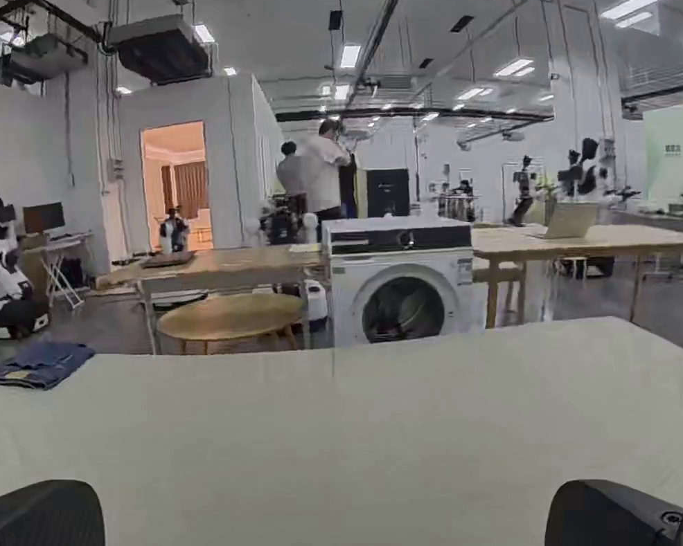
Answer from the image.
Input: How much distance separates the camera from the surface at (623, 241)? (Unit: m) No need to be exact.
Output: 1.7 meters.
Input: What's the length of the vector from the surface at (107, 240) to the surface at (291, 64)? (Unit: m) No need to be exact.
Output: 6.0 meters.
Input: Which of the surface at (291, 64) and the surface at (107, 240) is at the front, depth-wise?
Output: The surface at (107, 240).
